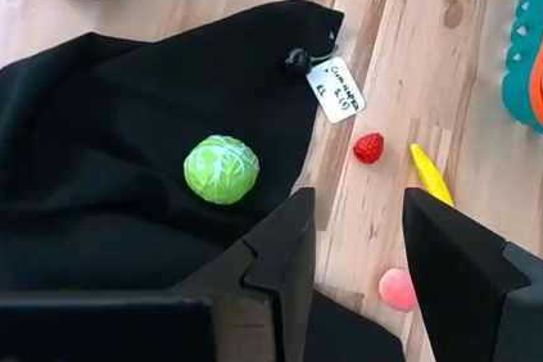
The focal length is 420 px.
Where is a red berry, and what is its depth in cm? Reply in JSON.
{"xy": [367, 148], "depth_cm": 33.8}
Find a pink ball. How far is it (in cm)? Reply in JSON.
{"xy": [398, 288], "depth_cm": 32.6}
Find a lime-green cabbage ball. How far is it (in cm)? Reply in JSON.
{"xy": [220, 170], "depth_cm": 28.5}
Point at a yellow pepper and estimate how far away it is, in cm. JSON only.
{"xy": [429, 172], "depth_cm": 34.8}
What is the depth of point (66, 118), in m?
0.292
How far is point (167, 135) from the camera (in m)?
0.313
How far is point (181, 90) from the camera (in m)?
0.319
